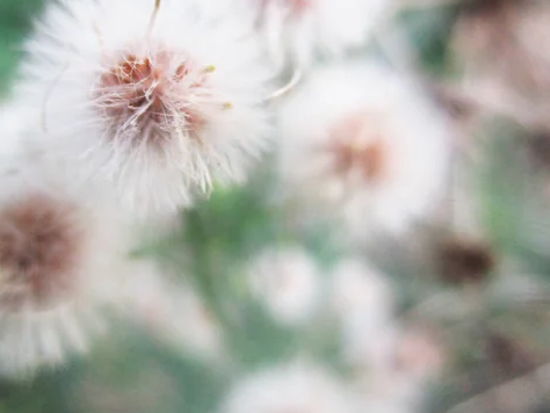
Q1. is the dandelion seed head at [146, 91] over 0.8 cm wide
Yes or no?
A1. yes

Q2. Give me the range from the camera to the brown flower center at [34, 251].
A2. About 7.6 cm from the camera.

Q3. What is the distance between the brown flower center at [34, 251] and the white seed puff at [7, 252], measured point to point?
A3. Approximately 0.2 cm.

